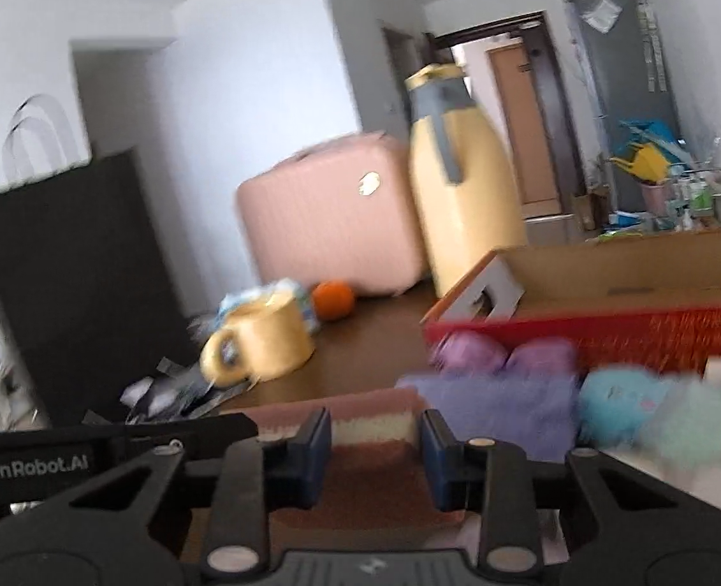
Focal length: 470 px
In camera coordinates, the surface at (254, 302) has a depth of 0.60 meters.
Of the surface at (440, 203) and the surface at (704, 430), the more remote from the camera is the surface at (440, 203).
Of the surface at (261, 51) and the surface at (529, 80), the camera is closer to the surface at (261, 51).
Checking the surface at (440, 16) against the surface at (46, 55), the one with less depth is the surface at (46, 55).
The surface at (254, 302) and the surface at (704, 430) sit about 0.52 meters from each other.
